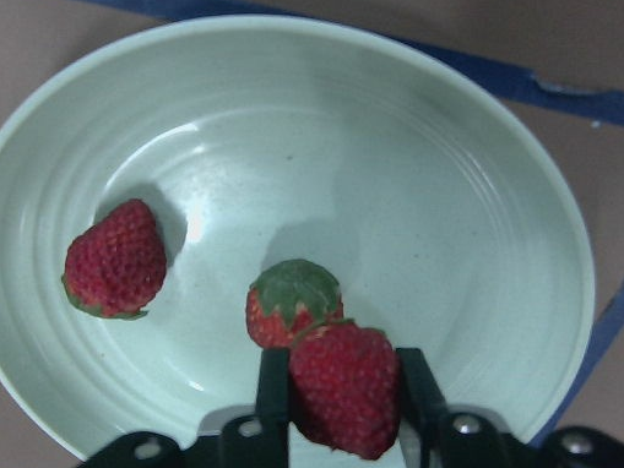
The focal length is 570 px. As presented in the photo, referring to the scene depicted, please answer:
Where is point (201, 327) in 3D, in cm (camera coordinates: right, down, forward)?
(-4.0, 3.4, 20.6)

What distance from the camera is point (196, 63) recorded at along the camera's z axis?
5.73 inches

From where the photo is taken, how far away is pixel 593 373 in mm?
218

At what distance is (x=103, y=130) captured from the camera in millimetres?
161

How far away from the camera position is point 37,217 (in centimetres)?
17.5

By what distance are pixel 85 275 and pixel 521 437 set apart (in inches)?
6.05

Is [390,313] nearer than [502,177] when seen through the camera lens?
No

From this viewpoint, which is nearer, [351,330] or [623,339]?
[351,330]

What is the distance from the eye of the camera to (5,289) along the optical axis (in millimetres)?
185

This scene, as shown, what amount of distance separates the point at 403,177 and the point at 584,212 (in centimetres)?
6.1

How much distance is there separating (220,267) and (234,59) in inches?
2.90

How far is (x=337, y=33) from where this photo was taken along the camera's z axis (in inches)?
5.18

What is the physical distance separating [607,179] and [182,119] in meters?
0.129

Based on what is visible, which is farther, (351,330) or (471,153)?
(471,153)

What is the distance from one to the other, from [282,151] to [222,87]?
0.026 m

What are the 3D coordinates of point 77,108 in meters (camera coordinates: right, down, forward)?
(-0.062, -0.033, 0.152)

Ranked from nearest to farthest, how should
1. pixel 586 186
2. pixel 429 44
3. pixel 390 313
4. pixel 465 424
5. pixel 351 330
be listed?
pixel 465 424
pixel 351 330
pixel 429 44
pixel 586 186
pixel 390 313

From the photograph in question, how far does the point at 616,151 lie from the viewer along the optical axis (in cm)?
17.2

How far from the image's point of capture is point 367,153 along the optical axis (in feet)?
0.553

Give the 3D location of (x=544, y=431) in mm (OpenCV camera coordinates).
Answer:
(96, 82, 236)

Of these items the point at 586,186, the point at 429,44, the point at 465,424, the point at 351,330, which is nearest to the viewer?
the point at 465,424

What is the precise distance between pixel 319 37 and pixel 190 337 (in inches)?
4.76

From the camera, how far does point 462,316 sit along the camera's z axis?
0.197 m
